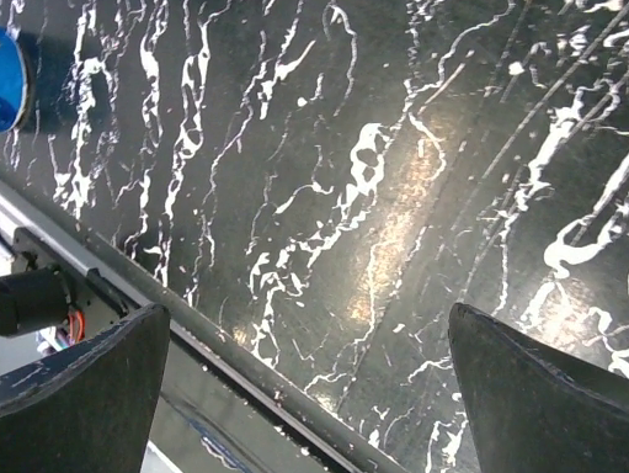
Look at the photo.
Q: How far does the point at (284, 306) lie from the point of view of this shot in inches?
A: 14.2 inches
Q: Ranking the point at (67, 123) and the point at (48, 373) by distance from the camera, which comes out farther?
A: The point at (67, 123)
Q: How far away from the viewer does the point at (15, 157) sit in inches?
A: 21.3 inches
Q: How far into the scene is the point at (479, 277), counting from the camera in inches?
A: 11.0 inches
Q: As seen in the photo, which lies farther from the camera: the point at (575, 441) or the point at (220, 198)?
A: The point at (220, 198)
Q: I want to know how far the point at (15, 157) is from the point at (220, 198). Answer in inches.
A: 12.4 inches
